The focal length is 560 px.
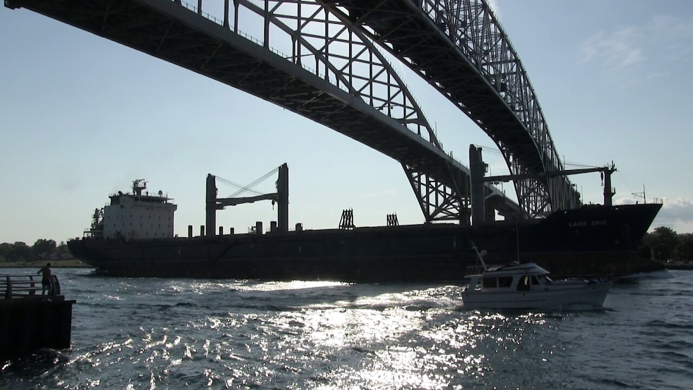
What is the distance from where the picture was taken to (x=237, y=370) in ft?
46.2

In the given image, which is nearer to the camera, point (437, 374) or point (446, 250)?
point (437, 374)

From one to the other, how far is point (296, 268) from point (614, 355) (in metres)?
35.7

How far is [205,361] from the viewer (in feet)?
49.7

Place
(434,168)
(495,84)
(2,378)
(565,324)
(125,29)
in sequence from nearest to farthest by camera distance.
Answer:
(2,378) < (565,324) < (125,29) < (495,84) < (434,168)

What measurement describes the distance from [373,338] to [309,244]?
1250 inches

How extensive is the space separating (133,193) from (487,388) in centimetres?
6478

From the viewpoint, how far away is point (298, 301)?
2830cm

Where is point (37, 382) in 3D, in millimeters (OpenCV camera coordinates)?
(-7095, 4297, 12922)

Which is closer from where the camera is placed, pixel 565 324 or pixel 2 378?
pixel 2 378

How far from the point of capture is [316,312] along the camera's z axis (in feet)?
79.1

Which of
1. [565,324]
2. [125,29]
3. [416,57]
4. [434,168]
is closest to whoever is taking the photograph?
[565,324]

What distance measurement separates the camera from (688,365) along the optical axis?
14148mm

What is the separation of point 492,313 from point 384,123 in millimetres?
25912

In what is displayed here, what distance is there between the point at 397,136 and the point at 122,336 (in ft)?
120

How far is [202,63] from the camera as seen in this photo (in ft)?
106

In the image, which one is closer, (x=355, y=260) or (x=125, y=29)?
(x=125, y=29)

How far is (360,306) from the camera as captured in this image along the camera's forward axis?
83.3 feet

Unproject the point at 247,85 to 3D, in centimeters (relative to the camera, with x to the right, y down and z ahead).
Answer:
(-635, -701, 3616)

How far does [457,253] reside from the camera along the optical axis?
42.2 m

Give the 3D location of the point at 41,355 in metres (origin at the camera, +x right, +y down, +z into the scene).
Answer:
(-8.46, 4.43, 15.59)

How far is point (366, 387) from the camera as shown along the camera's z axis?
40.1ft

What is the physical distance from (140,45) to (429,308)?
19.6m
